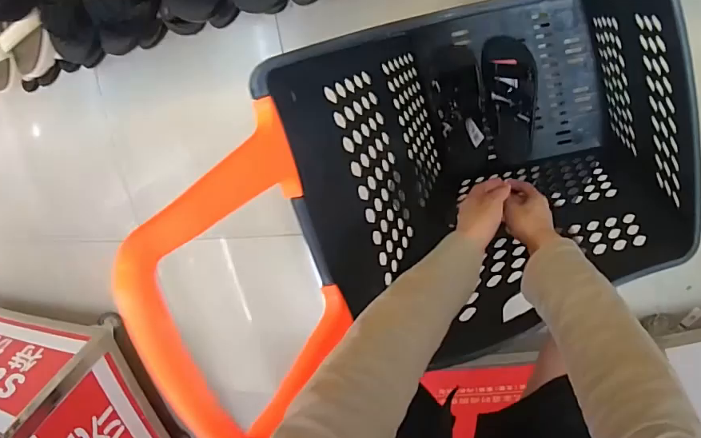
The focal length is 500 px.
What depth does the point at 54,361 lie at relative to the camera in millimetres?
1348

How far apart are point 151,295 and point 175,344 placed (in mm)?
42

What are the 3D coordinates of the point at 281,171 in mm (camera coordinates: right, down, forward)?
(-67, -45, 476)

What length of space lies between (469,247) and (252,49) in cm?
82.2

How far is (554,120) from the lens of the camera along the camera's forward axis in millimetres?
905

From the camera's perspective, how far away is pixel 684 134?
19.41 inches

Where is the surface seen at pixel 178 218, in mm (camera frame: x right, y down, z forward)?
(-130, 3, 360)

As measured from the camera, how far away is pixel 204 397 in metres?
0.359

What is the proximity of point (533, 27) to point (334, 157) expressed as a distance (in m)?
0.555

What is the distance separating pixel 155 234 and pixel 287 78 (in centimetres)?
23.6

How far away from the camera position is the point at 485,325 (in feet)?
1.921

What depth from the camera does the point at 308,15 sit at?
3.377 feet

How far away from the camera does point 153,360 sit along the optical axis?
12.88 inches

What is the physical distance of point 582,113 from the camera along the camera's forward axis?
2.894 ft

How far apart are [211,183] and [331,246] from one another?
0.170m

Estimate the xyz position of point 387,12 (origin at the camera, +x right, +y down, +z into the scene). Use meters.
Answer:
(0.072, -0.440, 0.992)

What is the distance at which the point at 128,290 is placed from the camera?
1.028 feet
